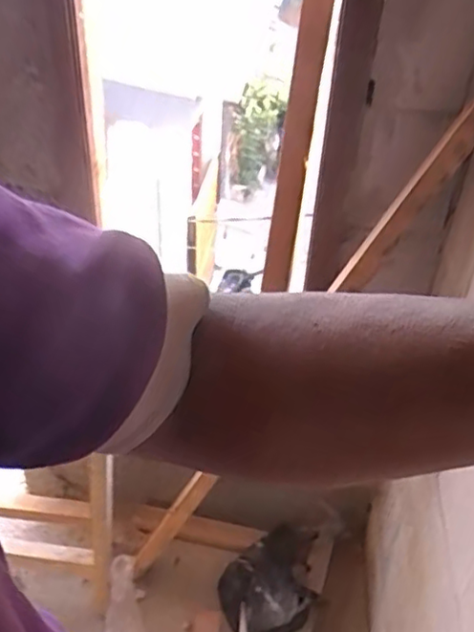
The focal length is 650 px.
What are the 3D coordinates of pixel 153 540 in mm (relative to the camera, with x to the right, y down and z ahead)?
(-184, 495, 1400)

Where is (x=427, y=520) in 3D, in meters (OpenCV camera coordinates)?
(0.304, 0.328, 1.041)

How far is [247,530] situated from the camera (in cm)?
155.2

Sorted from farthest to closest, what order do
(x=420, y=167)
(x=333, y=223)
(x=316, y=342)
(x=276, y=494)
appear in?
(x=276, y=494) > (x=333, y=223) > (x=420, y=167) > (x=316, y=342)

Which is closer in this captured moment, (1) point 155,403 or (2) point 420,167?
(1) point 155,403

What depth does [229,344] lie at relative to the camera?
303 mm

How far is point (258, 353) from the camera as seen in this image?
0.297m

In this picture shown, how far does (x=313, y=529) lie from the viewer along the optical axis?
58.98 inches

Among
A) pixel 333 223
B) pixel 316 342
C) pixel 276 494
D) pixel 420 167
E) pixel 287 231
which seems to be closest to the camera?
pixel 316 342

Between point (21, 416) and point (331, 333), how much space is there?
0.443ft

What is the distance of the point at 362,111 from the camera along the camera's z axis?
1.010 metres

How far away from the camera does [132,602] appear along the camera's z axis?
142.6cm

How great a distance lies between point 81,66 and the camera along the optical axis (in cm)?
102.9

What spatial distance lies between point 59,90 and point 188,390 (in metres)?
0.872

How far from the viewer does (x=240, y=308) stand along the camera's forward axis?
0.312 meters

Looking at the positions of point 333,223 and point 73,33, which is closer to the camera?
point 73,33

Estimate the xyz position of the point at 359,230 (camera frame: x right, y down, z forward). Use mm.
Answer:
(206, -142, 1126)

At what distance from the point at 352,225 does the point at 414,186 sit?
0.173m

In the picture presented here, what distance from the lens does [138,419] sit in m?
0.310

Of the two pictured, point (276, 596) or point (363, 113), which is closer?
point (363, 113)

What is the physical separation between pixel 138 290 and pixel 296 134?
1156 mm

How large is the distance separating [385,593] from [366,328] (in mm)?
1112

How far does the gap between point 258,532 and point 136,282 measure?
4.479ft
